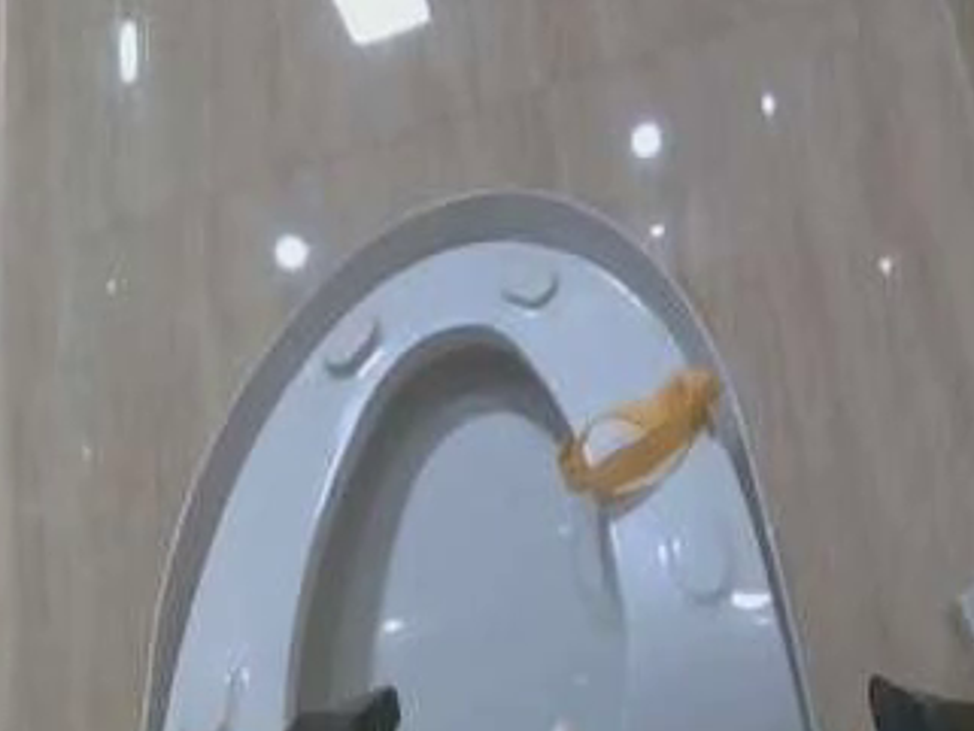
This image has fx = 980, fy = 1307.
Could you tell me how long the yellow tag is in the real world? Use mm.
Roughly 96 millimetres.
